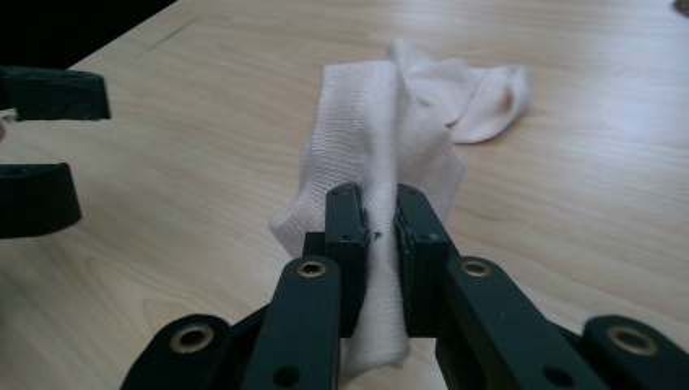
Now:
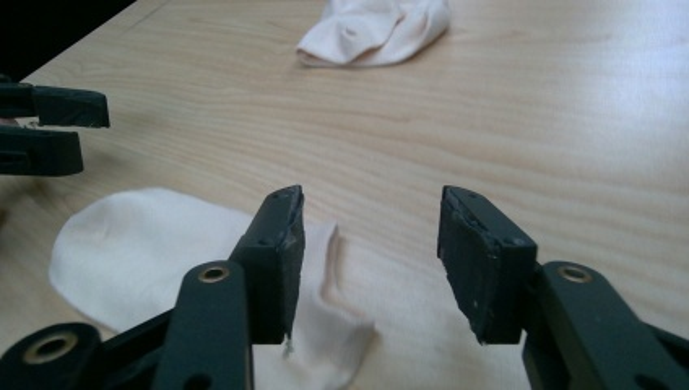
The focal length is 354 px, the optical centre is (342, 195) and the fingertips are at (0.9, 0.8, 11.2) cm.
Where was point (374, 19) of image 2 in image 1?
[445, 87]
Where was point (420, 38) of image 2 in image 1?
[503, 117]
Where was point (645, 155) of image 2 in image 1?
out of view
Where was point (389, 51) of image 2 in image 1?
[464, 128]
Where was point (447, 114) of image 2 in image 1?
[544, 219]
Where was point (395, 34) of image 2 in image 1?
[471, 109]
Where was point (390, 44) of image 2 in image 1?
[465, 120]
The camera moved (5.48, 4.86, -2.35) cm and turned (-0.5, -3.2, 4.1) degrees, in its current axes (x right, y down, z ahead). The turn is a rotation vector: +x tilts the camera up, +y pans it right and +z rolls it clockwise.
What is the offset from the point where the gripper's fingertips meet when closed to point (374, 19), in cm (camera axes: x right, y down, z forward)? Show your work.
In image 1: (445, 87)
Lens distortion: small
Corrected for the turn = (445, 87) rotated by (0.5, 3.2, -4.1) degrees = (459, 74)
Shift in x = 459 - 374 = 85 px
Pixels from centre = 459 - 342 = 117 px
Depth = (focal length * move right - pixels from centre * move ahead) / shift = (354 * 5.48 - 117 * (-2.35)) / 85 = (1939.92 - (-274.95)) / 85 = 2214.87 / 85 = 26.1 cm
Right of the camera = (x - centre x) * depth / focal length = (374 - 342) * 26.1 / 354 = 2.4 cm
Down from the camera = (y - centre y) * depth / focal length = (19 - 195) * 26.1 / 354 = -13.0 cm
From the fingertips = (right, down, depth) - fingertips = (2.4, -13.0, 26.1) - (0.9, 0.8, 11.2) = (1.5, -13.8, 14.9) cm
Between the fingers? no
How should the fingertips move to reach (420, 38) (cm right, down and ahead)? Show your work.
In image 1: (503, 117)
Lens distortion: small
Corrected for the turn = (503, 117) rotated by (0.5, 3.2, -4.1) degrees = (522, 99)
Shift in x = 522 - 420 = 102 px
Pixels from centre = 522 - 342 = 180 px
Depth = (focal length * move right - pixels from centre * move ahead) / shift = (354 * 5.48 - 180 * (-2.35)) / 102 = (1939.92 - (-423)) / 102 = 2362.92 / 102 = 23.2 cm
Right of the camera: about 5.1 cm
Down from the camera: about -10.4 cm
From the fingertips = (right, down, depth) - fingertips = (5.1, -10.4, 23.2) - (0.9, 0.8, 11.2) = (4.2, -11.2, 12.0) cm
Between the fingers? no
